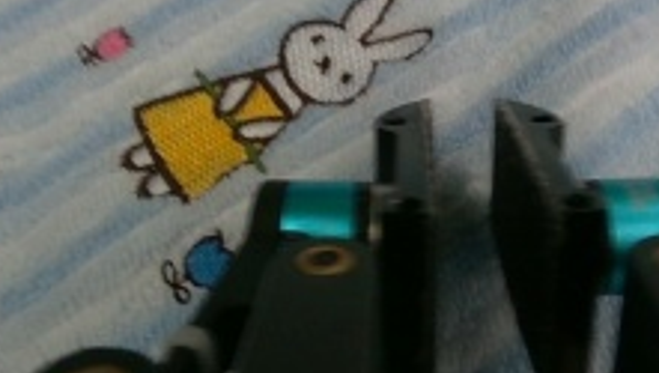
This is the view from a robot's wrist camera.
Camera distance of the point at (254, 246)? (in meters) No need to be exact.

0.08 meters

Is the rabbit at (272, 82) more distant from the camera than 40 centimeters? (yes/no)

no

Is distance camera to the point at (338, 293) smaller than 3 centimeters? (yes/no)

no

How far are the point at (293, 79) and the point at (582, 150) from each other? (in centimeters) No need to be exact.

7 centimeters

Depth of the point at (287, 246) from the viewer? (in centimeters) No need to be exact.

8 centimeters

